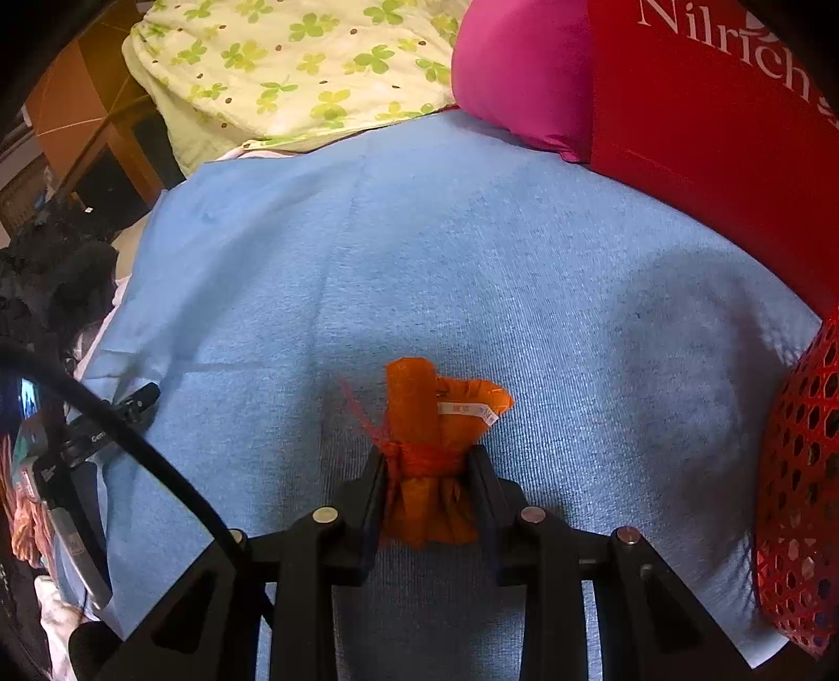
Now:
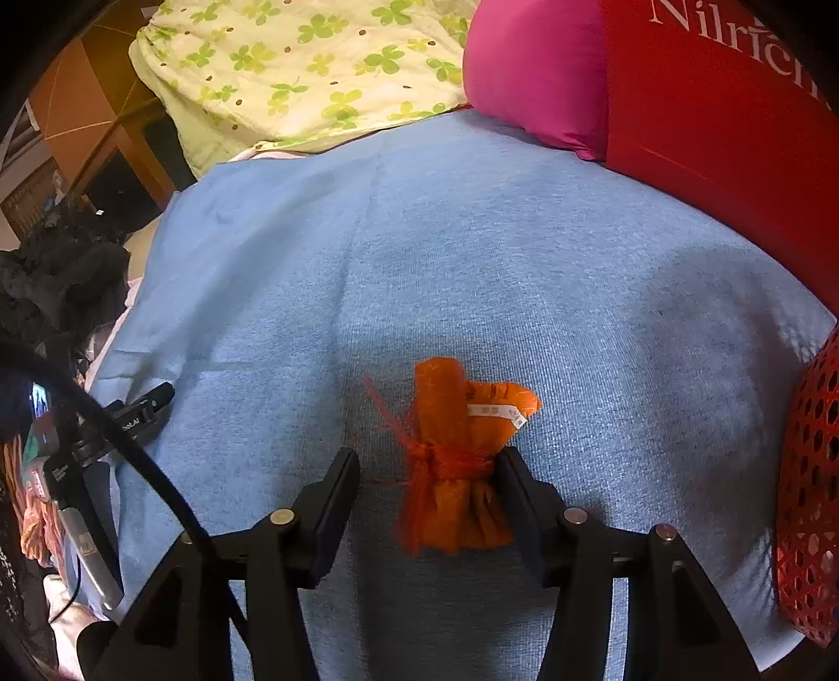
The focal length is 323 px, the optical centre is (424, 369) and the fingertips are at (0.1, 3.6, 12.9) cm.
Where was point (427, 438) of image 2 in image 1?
[396, 437]
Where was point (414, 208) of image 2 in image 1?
[395, 210]
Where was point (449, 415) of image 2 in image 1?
[417, 415]
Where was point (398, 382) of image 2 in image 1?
[374, 385]
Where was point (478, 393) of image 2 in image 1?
[451, 391]
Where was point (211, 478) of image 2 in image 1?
[194, 477]
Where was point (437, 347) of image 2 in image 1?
[412, 350]
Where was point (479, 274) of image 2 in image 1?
[456, 278]
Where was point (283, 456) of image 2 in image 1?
[263, 456]
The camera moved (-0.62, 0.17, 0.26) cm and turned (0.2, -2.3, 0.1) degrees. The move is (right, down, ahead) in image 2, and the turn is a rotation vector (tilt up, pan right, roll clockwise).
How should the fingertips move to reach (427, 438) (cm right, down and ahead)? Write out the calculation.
Same point in image 1: (396, 437)
Lens distortion: small
With the camera's turn undone = (396, 437) rotated by (-0.2, 2.3, -0.1) degrees = (409, 438)
Parallax in x = 409 - 427 = -18 px
Pixels from centre = 409 - 424 = -15 px
Depth = (focal length · move right - pixels from centre · move ahead) / parallax = (323 · (-0.62) - (-15) · 0.26) / (-18) = (-200.26 - (-3.9)) / (-18) = -196.36 / (-18) = 10.9 cm
Right of the camera = (x - centre x) · depth / focal length = (427 - 424) · 10.9 / 323 = 0.1 cm
Down from the camera = (y - centre y) · depth / focal length = (438 - 369) · 10.9 / 323 = 2.3 cm
Offset = (right, down, depth) - fingertips = (0.1, 2.3, 10.9) - (0.1, 3.6, 12.9) = (0.0, -1.3, -2.0) cm
Would closing now pinch that exact spot? maybe
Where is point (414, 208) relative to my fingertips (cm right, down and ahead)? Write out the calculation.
Same point in image 1: (395, 210)
Lens distortion: small
With the camera's turn undone = (395, 210) rotated by (-0.2, 2.3, -0.1) degrees = (408, 212)
Parallax in x = 408 - 414 = -6 px, too small to triangulate
Depth by eye ≈ 23.8 cm
Right of the camera ≈ -0.8 cm
Down from the camera ≈ -13.0 cm
Offset = (right, down, depth) - fingertips = (-0.8, -13.0, 23.8) - (0.1, 3.6, 12.9) = (-0.9, -16.6, 10.9) cm
Would closing now pinch that exact spot? no
